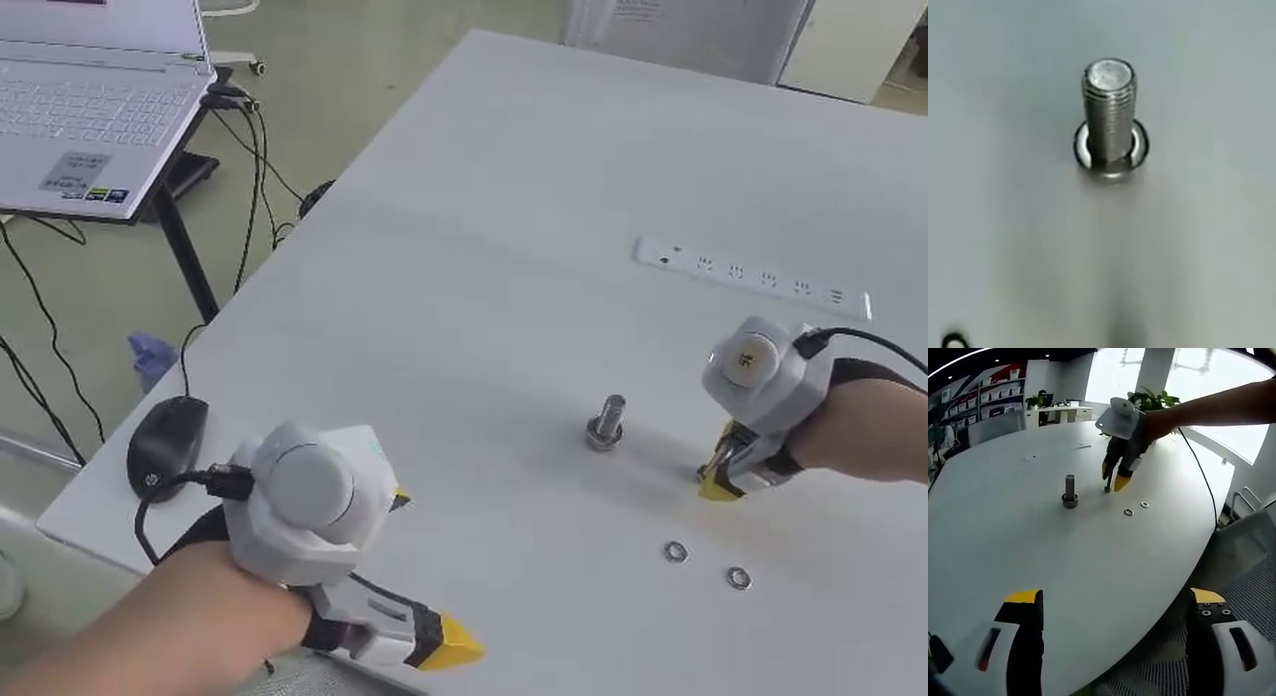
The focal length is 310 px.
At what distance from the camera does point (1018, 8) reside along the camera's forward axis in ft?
0.766

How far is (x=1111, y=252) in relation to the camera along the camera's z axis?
15.0 cm

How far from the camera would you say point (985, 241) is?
155mm

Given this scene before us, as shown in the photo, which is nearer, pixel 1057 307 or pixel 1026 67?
pixel 1057 307

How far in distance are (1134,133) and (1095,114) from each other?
39mm

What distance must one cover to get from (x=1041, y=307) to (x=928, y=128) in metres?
0.142

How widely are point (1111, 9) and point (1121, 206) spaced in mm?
164

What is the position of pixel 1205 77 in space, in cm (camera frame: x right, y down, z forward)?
(6.7, -6.7, 19.3)

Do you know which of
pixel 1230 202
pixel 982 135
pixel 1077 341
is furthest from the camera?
pixel 982 135

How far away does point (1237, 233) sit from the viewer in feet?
0.495

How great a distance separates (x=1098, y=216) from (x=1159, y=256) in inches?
1.46

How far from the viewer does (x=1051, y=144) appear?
0.176m

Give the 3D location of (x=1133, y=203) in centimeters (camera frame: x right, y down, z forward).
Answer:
(1.6, 1.5, 16.0)

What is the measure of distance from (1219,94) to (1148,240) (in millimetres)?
107

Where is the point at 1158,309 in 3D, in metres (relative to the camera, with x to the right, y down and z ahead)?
(0.027, 0.065, 0.138)

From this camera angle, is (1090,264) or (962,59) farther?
(962,59)

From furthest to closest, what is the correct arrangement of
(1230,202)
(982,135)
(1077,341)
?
(982,135)
(1230,202)
(1077,341)

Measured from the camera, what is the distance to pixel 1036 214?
16.0 cm

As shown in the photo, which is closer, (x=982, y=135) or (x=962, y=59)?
(x=982, y=135)

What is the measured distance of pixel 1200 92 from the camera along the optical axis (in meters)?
0.188

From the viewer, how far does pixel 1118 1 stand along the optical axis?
229 mm

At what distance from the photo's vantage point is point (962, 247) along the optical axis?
0.506 ft

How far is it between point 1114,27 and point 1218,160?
0.413 feet
